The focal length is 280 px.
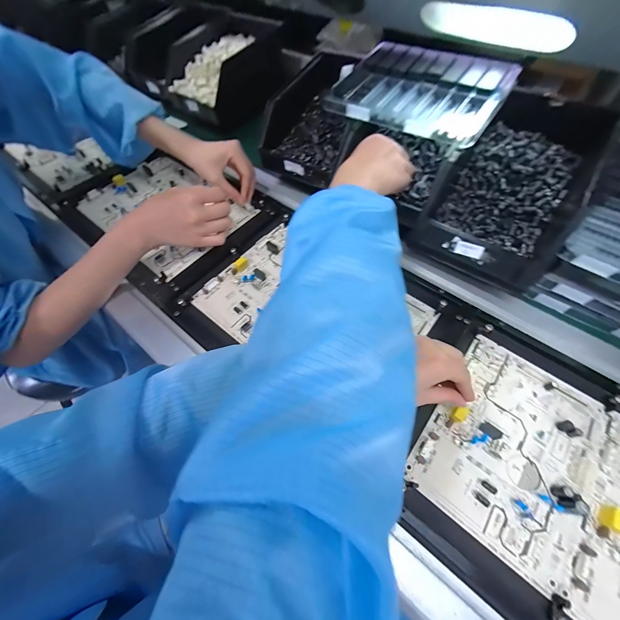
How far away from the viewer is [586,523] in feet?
0.836

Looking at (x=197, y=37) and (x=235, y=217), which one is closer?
(x=235, y=217)

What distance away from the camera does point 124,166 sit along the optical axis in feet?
1.779

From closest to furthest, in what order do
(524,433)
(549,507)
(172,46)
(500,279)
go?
(549,507) < (524,433) < (500,279) < (172,46)

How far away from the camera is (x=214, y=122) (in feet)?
1.824

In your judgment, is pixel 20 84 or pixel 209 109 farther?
pixel 209 109

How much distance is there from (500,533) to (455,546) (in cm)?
4.5

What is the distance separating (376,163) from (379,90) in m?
0.159

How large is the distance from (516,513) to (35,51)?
2.743ft

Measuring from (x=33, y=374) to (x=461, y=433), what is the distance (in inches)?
25.88

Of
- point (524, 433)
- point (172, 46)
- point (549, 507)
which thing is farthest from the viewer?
point (172, 46)

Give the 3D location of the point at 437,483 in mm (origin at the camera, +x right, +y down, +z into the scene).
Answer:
(126, 171, 274)

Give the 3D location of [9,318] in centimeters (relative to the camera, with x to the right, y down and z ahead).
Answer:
(-35.5, 1.0, 32.8)

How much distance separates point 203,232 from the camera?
1.241 feet

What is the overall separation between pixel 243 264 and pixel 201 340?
12.8cm

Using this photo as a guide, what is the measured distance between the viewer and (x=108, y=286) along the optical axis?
37.8 centimetres

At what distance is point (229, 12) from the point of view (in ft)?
1.935

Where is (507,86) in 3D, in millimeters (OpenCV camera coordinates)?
(258, -292, 363)

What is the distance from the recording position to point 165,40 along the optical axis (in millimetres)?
595

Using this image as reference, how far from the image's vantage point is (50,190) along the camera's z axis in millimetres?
514

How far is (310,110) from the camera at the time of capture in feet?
1.648

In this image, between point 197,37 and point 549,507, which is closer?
point 549,507

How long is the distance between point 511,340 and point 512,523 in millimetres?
197
